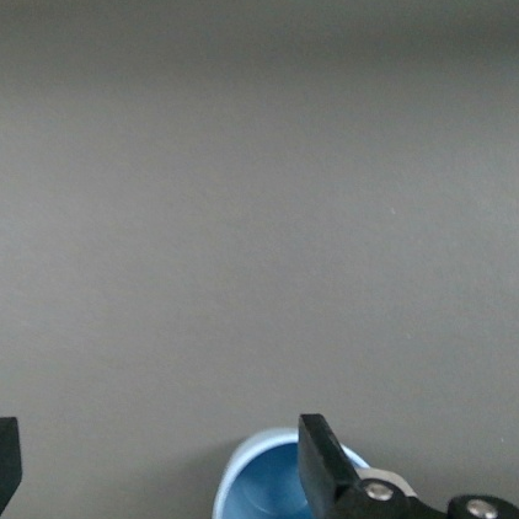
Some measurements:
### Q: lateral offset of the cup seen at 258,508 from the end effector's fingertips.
5.2 centimetres right

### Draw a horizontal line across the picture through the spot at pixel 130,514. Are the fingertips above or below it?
above

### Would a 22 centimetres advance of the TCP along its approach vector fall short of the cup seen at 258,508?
nope

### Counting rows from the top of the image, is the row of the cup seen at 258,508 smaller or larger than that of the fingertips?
larger

